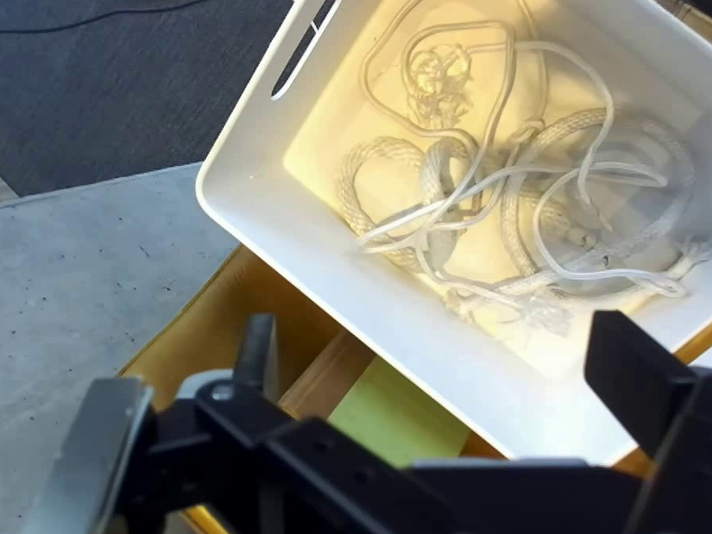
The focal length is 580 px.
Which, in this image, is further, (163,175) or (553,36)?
(163,175)

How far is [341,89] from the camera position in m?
0.564

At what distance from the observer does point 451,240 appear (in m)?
0.566

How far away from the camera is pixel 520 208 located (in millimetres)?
547

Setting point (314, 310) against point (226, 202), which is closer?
point (226, 202)

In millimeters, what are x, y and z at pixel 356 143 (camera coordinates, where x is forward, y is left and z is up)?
(577, 0, 122)

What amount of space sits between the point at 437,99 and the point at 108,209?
0.535 m

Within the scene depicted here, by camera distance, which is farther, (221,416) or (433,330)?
(433,330)

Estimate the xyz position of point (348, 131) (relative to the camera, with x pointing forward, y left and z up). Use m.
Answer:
(0.576, 0.008, 0.135)

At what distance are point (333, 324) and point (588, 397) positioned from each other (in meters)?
0.248

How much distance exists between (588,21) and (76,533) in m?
0.532

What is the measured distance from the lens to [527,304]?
0.569 meters

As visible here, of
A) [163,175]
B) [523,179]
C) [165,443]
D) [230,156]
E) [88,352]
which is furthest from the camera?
[163,175]

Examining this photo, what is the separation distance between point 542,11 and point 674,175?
179 mm

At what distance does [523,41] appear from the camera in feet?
1.683

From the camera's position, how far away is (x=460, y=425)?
0.537m

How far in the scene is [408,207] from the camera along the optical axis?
57.5 centimetres

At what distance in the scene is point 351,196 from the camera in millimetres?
588

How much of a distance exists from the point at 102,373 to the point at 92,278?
0.472 ft

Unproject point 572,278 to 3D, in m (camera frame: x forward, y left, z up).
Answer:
(0.547, -0.200, -0.011)

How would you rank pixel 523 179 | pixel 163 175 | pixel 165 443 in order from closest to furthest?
pixel 165 443, pixel 523 179, pixel 163 175

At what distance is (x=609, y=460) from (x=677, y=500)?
15.75 inches

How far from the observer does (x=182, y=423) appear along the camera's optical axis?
0.112 m
